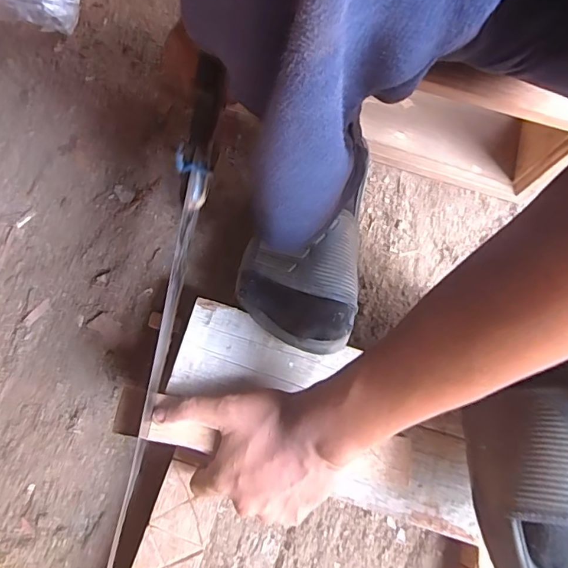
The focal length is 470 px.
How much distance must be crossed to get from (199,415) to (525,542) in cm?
20.9

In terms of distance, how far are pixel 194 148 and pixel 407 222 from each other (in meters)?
0.314

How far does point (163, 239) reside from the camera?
1.682 feet

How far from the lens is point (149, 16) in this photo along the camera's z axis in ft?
2.022

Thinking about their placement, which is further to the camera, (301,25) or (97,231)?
(97,231)

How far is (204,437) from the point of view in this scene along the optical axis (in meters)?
0.364

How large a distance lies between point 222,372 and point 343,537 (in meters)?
0.196

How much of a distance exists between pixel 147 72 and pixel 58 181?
19.2 cm

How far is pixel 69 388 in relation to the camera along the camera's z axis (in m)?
0.459

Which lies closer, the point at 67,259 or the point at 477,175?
the point at 67,259

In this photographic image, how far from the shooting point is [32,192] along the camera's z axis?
511mm

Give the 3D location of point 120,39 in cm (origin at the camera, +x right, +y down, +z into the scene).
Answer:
(-22.6, -34.0, 60.1)

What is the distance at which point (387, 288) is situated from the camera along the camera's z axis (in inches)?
21.27

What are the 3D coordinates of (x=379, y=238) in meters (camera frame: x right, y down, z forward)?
(0.107, -0.055, 0.552)

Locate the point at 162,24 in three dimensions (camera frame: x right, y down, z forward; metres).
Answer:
(-0.169, -0.363, 0.610)

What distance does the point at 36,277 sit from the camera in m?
0.474

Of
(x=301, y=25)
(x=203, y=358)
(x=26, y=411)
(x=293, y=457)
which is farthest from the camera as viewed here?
(x=26, y=411)

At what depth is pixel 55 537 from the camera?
1.385 ft

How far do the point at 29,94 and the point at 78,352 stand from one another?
347mm

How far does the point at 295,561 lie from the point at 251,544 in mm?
40

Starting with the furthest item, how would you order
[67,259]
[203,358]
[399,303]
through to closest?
[399,303] → [67,259] → [203,358]

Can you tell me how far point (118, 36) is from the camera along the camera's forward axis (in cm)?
60.4

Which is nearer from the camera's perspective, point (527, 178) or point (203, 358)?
point (203, 358)
